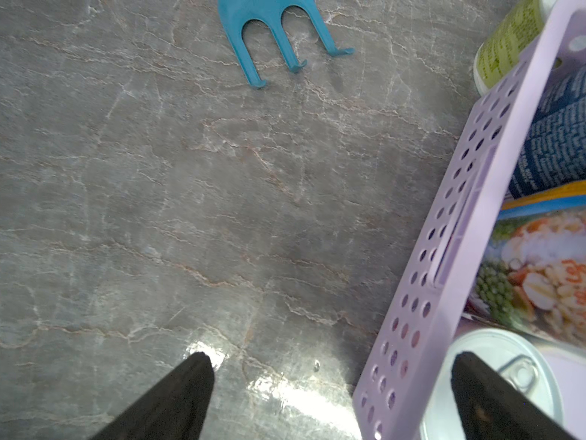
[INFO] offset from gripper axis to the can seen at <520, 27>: right by 13.3 centimeters; up by 12.1 centimeters
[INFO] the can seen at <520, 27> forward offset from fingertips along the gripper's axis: 14.9 centimeters
